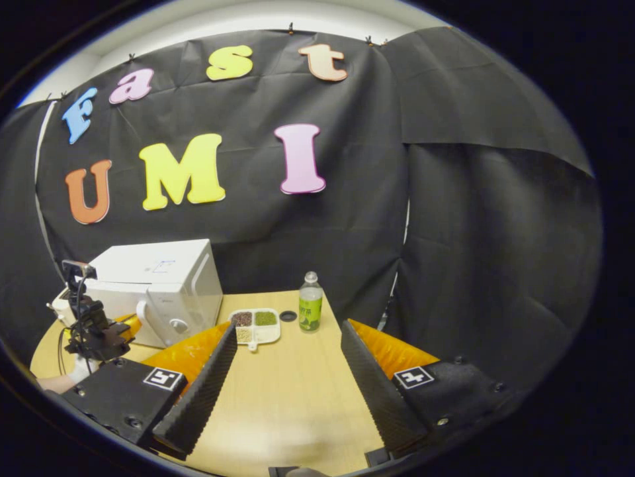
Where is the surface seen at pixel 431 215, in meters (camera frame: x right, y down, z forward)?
(0.454, -0.102, 0.744)

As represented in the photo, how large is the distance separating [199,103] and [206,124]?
0.398ft

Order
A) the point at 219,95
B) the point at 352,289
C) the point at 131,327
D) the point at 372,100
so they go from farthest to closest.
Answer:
1. the point at 352,289
2. the point at 372,100
3. the point at 219,95
4. the point at 131,327

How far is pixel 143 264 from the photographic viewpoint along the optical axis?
1.408ft

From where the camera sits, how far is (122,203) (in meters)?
0.572

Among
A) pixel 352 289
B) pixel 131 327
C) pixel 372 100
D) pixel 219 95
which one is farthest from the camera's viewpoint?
pixel 352 289

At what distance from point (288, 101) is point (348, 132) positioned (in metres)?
0.272

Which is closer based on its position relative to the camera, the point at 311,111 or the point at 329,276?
the point at 311,111

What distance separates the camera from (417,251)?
0.856 metres

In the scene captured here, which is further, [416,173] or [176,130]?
[416,173]

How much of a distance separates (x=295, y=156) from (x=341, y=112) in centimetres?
28.4

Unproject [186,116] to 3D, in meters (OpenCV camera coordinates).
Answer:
(-0.477, -0.549, 0.570)

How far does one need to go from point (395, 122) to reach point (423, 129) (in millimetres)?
146

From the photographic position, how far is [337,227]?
2.808ft

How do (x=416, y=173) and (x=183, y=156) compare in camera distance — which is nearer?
(x=183, y=156)

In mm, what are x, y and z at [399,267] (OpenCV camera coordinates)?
(412, 161, 993)

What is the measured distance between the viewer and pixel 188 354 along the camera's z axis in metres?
0.083

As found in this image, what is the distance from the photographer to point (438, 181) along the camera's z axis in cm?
67.2

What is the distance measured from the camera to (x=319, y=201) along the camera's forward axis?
80.3 centimetres

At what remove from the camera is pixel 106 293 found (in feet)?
0.968

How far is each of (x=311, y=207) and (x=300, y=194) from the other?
6.9cm

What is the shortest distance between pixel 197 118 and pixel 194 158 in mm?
192

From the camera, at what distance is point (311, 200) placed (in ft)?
2.610
